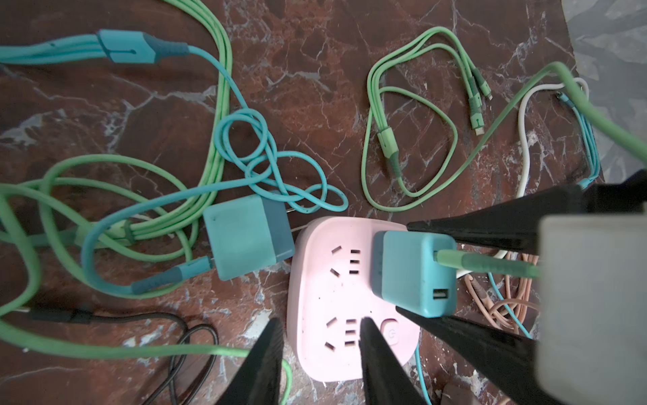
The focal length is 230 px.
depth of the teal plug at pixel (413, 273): 4.8 inches
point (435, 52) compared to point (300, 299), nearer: point (300, 299)
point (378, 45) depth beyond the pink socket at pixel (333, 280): 2.6 inches
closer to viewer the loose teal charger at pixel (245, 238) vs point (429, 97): the loose teal charger at pixel (245, 238)
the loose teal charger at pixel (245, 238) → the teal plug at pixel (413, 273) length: 3.7 inches
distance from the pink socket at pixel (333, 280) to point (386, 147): 4.5 inches
